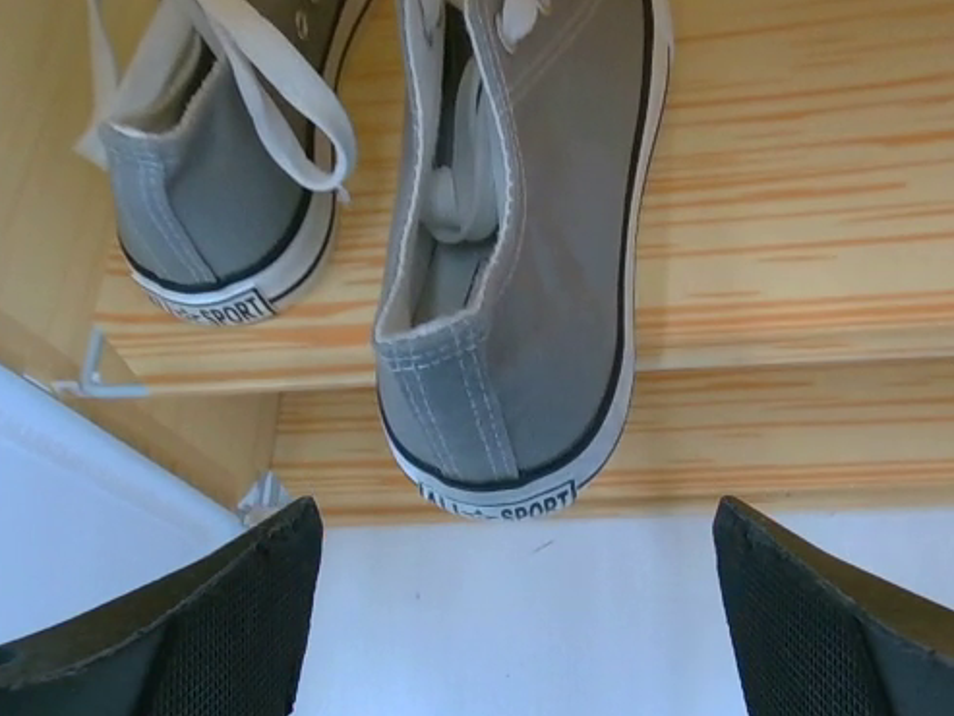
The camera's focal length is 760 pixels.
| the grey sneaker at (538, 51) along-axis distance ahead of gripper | 12 cm |
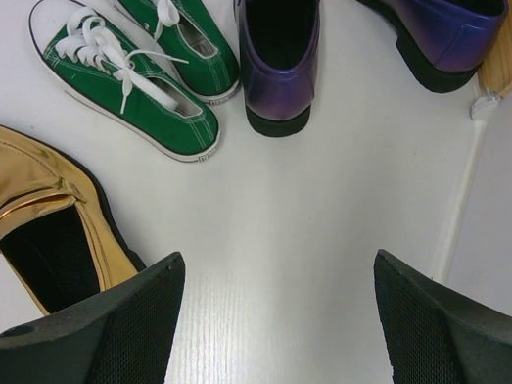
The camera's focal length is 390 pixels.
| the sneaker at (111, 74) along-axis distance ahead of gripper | 27 cm |
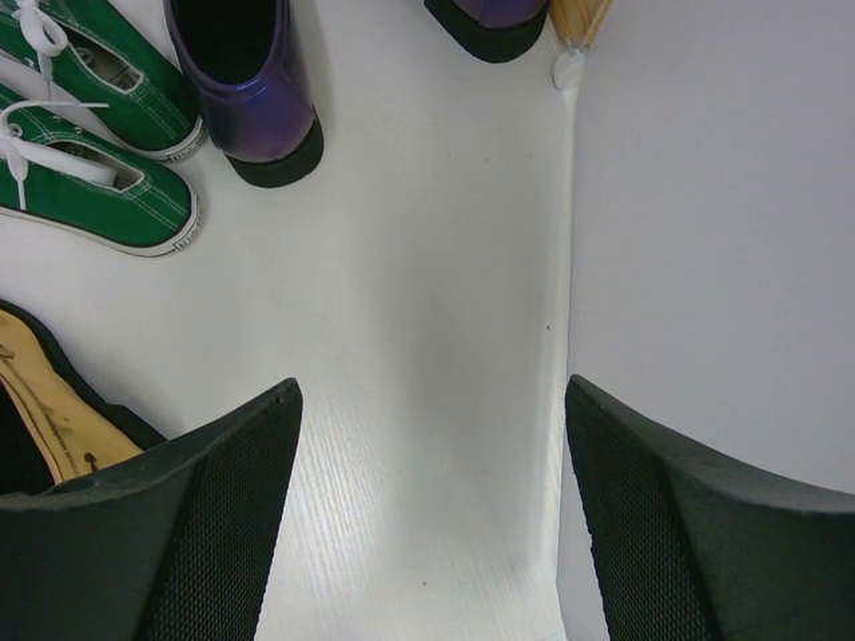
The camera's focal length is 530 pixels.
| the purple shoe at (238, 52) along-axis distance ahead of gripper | 25 cm |
